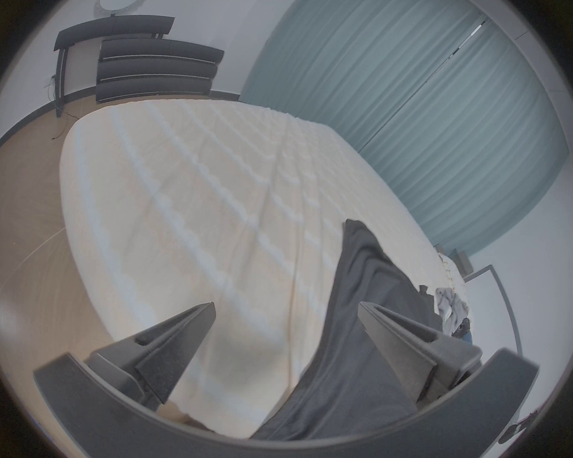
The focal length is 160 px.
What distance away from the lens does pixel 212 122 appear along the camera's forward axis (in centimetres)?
27.9

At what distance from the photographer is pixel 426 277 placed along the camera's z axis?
512 millimetres

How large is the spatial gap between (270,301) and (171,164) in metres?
0.219

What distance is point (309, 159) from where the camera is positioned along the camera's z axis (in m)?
0.414

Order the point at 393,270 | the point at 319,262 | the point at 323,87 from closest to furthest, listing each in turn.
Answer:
the point at 319,262, the point at 393,270, the point at 323,87

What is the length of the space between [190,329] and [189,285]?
7.3 cm

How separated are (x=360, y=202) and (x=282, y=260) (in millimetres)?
378

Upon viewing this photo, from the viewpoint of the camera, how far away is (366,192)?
1.863 ft

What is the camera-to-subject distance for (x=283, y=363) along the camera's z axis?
128mm

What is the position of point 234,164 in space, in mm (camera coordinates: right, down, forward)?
(-87, -107, 242)

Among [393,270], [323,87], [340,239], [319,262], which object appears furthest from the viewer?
[323,87]

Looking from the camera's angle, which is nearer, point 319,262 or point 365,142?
point 319,262

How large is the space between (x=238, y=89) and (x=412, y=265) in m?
2.431

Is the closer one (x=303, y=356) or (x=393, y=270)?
(x=303, y=356)

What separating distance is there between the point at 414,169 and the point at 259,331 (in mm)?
1698

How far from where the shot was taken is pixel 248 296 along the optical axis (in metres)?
0.149

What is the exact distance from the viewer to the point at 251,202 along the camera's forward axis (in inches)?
8.50

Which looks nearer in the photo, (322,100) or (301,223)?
(301,223)

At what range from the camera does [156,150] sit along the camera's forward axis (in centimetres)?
17.1

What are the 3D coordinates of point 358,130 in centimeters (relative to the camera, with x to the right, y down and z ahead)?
(67.6, -92.7, 125.4)

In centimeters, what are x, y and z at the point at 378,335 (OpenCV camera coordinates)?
(4.9, 5.6, 6.6)

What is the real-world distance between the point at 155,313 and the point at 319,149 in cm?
62.4

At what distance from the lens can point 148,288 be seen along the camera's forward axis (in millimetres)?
104
